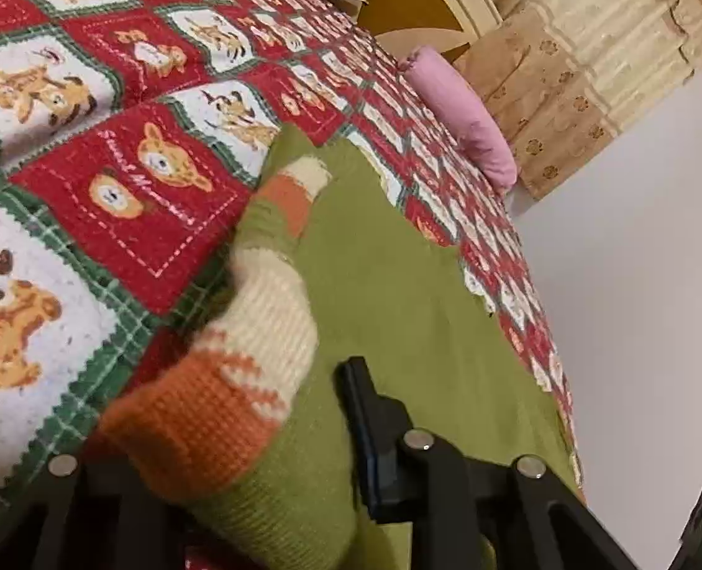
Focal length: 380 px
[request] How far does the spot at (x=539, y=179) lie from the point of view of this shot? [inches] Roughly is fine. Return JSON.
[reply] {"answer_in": 64}
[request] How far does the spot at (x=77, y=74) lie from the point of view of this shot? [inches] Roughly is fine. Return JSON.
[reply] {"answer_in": 5}
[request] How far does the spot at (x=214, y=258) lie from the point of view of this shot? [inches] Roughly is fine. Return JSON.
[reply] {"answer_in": 5}
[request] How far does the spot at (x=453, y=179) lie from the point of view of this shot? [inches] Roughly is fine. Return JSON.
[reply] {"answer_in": 26}
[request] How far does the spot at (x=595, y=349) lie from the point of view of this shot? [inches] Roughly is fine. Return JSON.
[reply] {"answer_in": 59}
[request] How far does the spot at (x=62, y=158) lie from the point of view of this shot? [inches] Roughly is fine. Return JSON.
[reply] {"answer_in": 4}
